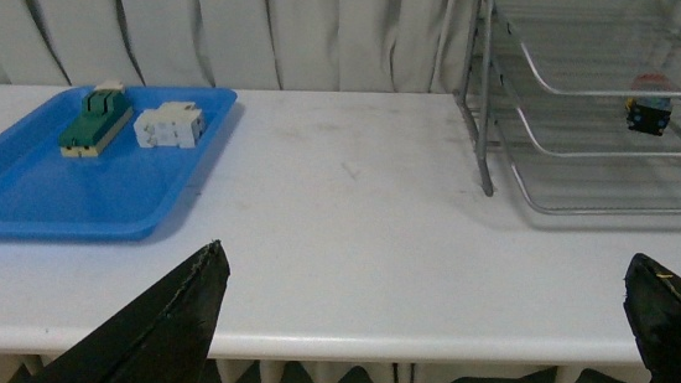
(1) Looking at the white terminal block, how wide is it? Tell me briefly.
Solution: 8.3 cm wide.
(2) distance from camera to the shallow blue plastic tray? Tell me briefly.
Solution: It's about 54.7 cm away.
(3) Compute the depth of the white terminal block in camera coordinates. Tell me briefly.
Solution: I'd say 61.6 cm.
